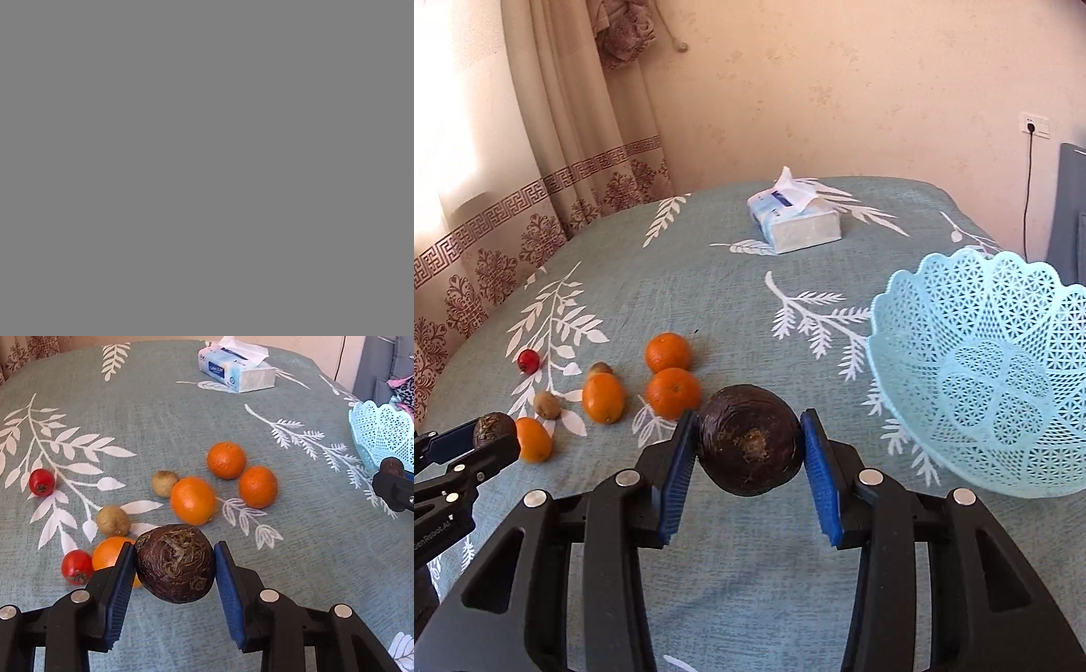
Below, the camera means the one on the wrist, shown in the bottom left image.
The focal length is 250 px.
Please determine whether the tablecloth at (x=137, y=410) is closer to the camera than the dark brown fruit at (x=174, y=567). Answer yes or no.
No.
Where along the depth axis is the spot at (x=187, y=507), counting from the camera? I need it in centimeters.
20.3 centimeters.
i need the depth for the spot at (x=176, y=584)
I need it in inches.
4.1 inches.
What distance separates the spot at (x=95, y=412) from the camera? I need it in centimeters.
31.5 centimeters.
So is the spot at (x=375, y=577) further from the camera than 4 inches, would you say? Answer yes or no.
Yes.
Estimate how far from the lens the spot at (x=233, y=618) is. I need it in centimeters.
8.0 centimeters.
